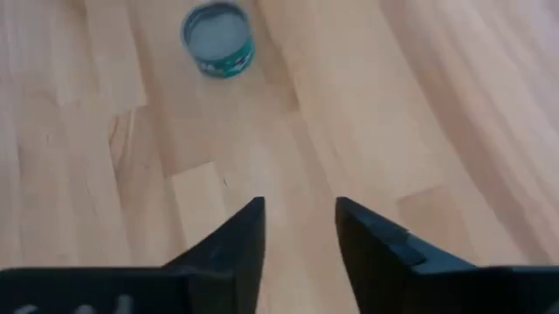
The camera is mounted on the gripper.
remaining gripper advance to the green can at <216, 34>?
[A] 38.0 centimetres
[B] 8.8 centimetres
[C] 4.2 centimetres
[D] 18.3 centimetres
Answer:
[D] 18.3 centimetres
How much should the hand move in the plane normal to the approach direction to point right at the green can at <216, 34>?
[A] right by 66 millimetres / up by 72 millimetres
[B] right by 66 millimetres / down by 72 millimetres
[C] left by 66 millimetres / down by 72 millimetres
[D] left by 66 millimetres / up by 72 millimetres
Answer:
[D] left by 66 millimetres / up by 72 millimetres
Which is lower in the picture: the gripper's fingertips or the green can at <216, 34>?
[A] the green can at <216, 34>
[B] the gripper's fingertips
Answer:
[B] the gripper's fingertips
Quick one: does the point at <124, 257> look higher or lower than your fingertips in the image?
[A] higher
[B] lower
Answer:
[B] lower
